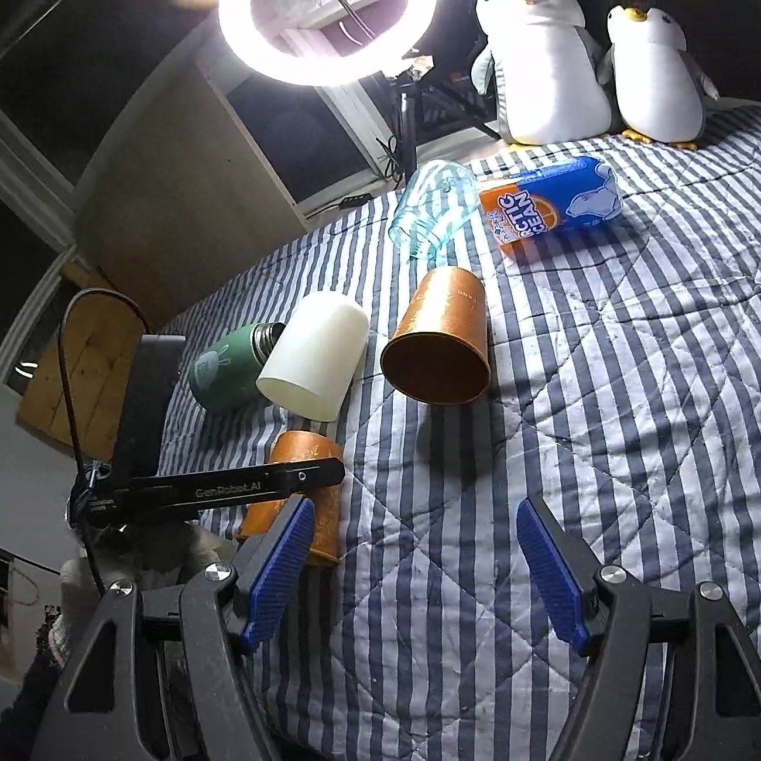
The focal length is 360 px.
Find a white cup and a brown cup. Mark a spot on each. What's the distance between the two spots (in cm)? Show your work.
White cup: at (310, 368), depth ≈ 27.8 cm
Brown cup: at (434, 357), depth ≈ 27.9 cm
Difference across the image ≈ 9.8 cm
Depth difference = 27.9 - 27.8 = 0.1 cm
Total distance = sqrt(difference across the image^2 + depth difference^2) = sqrt(9.8^2 + 0.1^2) = 9.8 cm
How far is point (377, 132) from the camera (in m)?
0.494
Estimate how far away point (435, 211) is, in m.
0.331
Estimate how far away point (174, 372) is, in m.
0.168
